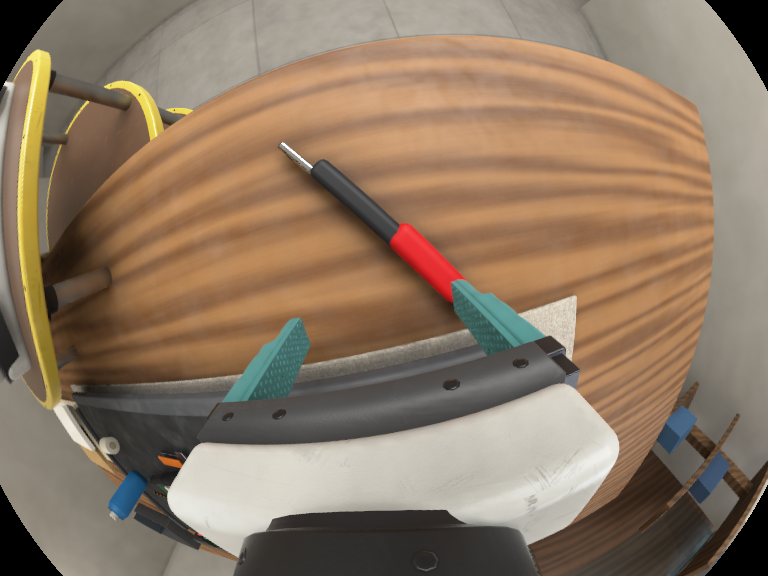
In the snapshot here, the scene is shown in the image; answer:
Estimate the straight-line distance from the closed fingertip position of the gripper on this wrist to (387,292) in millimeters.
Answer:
46

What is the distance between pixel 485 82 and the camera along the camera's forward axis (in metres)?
0.174

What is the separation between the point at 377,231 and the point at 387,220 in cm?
1.1

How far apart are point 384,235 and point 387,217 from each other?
0.046 feet

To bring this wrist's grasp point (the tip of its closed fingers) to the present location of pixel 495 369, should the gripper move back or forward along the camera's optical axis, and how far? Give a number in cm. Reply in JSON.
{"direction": "back", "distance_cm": 12.0}

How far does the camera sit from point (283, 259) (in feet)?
0.709

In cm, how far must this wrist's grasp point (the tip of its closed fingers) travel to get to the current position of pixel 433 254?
6.4

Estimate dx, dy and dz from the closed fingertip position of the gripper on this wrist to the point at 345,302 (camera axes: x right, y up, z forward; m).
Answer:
(-0.030, 0.007, 0.044)

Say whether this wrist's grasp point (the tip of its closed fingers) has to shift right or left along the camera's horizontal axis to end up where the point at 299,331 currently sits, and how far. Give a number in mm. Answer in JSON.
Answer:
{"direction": "left", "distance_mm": 55}

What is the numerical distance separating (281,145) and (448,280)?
0.174m

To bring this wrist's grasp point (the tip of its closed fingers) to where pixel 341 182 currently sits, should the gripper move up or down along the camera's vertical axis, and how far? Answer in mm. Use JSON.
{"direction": "up", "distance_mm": 98}

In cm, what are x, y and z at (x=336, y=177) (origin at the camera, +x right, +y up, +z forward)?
(-3.6, 8.3, 18.1)

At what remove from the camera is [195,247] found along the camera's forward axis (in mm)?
209

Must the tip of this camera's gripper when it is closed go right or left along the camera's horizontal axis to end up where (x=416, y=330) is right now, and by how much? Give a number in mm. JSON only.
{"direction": "right", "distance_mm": 35}

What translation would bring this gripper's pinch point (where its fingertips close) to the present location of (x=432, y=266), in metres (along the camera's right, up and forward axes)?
(0.042, 0.036, 0.014)

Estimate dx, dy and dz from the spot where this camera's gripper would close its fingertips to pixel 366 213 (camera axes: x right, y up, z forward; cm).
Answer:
(-0.9, 7.5, 0.5)

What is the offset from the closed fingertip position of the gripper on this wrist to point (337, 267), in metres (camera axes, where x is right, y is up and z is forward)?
(-0.035, 0.037, 0.035)

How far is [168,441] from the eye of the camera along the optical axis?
0.767ft

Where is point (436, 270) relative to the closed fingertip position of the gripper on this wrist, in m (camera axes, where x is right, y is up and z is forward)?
(0.045, 0.033, 0.015)

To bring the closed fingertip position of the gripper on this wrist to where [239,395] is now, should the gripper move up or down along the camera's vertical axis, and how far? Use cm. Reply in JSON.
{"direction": "down", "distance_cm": 2.8}
